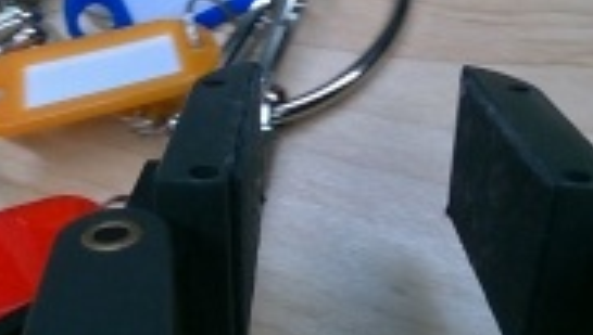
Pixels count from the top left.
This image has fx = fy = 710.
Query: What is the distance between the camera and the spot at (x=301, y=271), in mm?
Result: 127mm
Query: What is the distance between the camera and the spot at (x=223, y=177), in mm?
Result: 72mm
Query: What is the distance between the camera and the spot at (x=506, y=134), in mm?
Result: 82mm
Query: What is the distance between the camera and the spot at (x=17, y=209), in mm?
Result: 126mm
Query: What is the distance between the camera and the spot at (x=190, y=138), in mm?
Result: 80mm
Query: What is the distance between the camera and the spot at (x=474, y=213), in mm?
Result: 94mm
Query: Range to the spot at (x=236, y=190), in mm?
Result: 75mm
